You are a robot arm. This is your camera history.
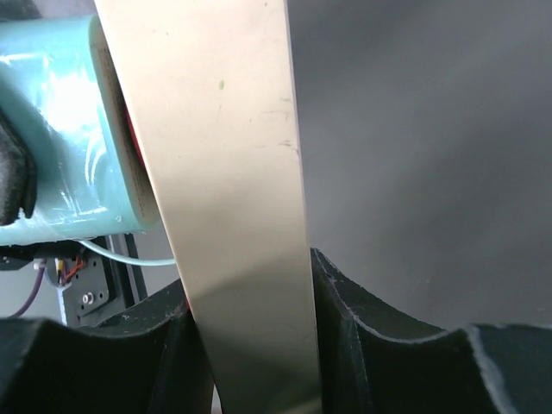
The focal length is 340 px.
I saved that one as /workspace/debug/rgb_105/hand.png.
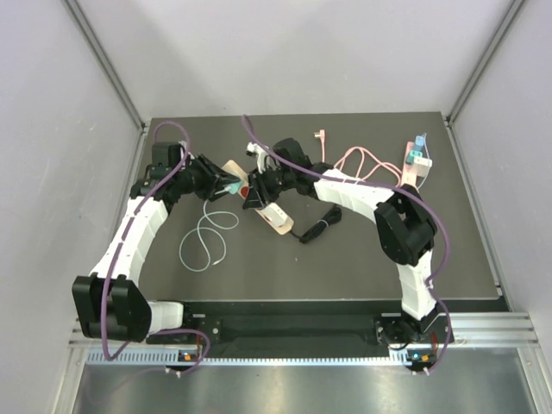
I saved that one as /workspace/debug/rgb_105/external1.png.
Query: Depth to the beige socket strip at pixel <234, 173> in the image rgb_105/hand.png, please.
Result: about 2.8 in
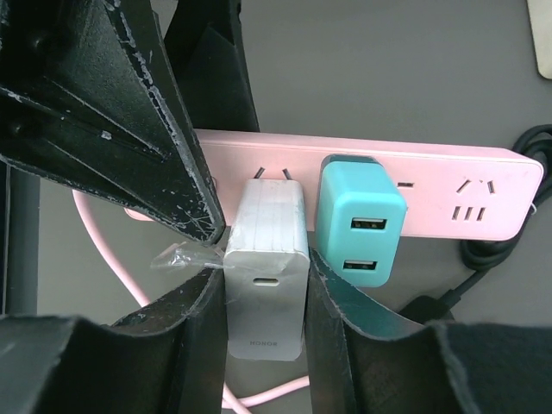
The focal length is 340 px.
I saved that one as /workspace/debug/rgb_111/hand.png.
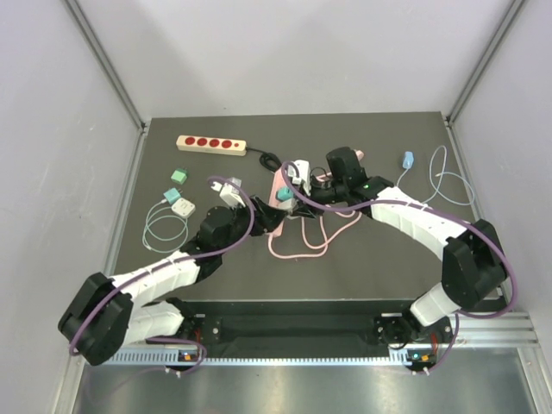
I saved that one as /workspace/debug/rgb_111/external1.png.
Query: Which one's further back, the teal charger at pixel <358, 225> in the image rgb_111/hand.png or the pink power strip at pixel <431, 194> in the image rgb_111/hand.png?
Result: the pink power strip
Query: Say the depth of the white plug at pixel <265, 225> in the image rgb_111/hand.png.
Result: about 4.9 in
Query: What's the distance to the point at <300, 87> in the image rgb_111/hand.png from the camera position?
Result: about 13.4 in
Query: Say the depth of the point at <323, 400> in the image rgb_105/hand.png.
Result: about 3.9 in
